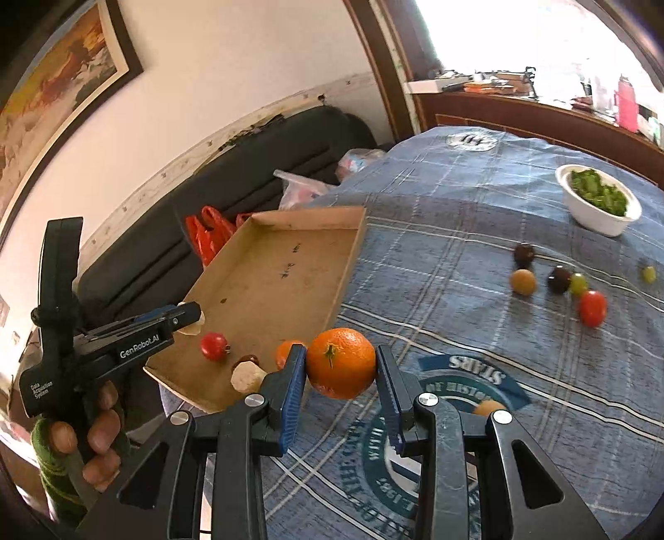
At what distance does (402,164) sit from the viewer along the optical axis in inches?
18.89

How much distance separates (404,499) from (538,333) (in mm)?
179

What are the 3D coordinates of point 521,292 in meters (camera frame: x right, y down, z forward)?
(0.179, 0.006, 0.205)

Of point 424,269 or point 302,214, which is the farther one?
point 302,214

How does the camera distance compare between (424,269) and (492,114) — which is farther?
(492,114)

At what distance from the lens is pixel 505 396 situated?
15.6 cm

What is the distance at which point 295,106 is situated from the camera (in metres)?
1.162

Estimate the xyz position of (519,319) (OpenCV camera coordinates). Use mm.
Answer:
(169, 31, 194)

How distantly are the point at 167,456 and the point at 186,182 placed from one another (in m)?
1.294

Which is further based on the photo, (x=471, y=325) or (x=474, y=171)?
(x=474, y=171)

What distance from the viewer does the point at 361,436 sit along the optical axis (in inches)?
6.94

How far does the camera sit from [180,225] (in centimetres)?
99.0

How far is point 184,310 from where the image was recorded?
0.192 metres

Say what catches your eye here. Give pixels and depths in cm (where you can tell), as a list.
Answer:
- blue checked cloth [457,233]: 29.9 cm
- red tomato [592,308]
- tray [349,266]: 27.5 cm
- green grape [578,284]

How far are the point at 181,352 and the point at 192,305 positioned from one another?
0.128m

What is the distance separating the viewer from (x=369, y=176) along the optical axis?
47.4cm

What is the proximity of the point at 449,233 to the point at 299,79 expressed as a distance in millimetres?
1402

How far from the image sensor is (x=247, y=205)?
3.503 ft
